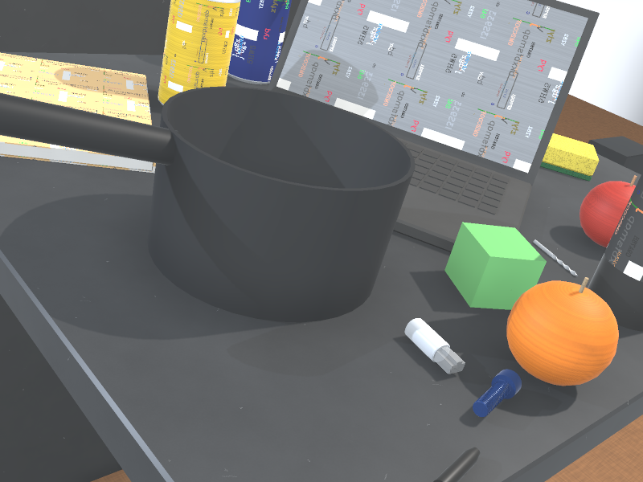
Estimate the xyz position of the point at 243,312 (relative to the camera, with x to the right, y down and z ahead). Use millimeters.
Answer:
(-49, 45, 453)

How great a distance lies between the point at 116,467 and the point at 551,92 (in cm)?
101.3

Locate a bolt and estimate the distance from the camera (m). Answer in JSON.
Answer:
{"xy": [497, 392], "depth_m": 0.425}

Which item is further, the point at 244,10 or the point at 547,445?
the point at 244,10

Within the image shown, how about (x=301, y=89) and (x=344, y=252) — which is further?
(x=301, y=89)

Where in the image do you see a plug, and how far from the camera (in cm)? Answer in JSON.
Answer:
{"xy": [434, 346], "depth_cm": 45.2}

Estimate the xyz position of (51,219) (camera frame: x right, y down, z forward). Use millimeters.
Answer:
(-185, -15, 500)

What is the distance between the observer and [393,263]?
1.840 feet

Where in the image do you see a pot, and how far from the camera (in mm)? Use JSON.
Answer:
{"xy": [244, 214], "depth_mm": 421}

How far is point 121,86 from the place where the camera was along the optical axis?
2.403ft

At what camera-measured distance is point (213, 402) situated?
14.91 inches

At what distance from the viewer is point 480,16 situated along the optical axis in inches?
30.83

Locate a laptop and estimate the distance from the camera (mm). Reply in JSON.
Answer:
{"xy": [445, 93], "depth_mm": 787}

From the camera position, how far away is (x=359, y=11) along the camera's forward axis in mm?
811

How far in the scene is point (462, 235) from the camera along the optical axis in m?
0.55

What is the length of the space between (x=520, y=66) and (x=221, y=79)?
31.4 centimetres

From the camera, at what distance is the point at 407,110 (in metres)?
0.80

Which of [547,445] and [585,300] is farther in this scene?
[585,300]

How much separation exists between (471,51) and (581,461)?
1219 millimetres

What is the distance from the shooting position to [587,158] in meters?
0.85

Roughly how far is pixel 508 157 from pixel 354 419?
1.500ft
